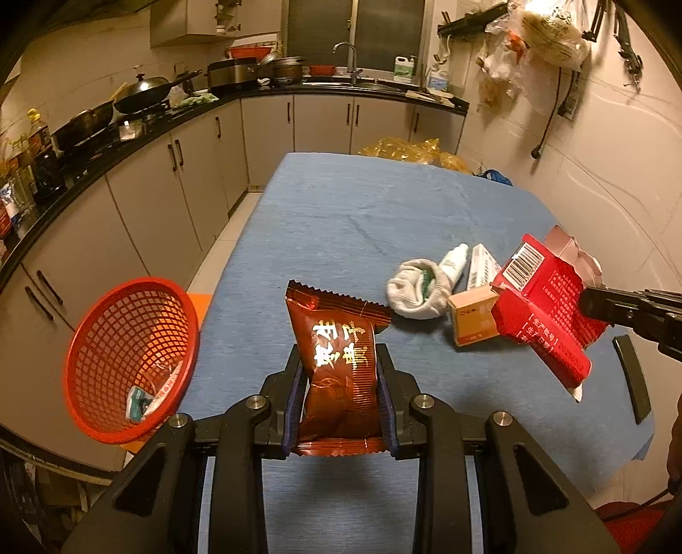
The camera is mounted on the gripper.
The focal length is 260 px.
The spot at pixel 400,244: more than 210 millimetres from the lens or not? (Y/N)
Y
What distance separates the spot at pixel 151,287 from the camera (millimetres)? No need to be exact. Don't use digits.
two hundred sixty-eight millimetres
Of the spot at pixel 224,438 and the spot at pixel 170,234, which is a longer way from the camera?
the spot at pixel 170,234
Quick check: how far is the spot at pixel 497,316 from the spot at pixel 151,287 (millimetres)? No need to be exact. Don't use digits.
three hundred fifty-three millimetres
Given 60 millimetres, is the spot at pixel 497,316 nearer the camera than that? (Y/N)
N
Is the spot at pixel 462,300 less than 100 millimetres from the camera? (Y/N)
N
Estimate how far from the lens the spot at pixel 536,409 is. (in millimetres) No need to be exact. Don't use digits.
one hundred ninety-three millimetres
